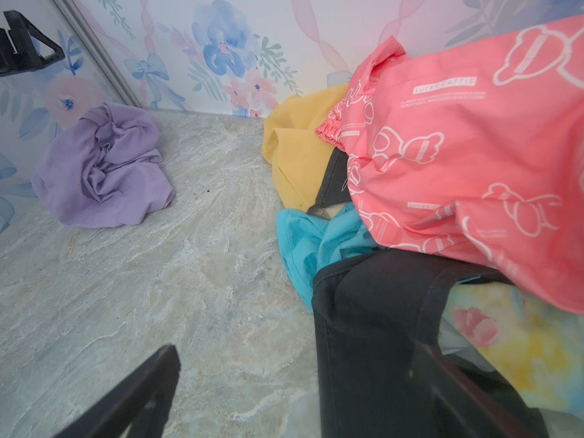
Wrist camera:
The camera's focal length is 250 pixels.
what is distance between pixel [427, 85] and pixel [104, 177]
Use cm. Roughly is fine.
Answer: 60 cm.
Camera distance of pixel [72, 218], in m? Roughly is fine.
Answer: 0.48 m.
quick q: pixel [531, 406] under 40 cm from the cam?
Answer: Yes.
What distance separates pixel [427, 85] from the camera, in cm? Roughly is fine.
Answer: 18 cm.
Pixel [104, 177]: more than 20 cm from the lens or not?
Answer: Yes.
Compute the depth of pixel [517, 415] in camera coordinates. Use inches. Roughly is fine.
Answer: 9 in.
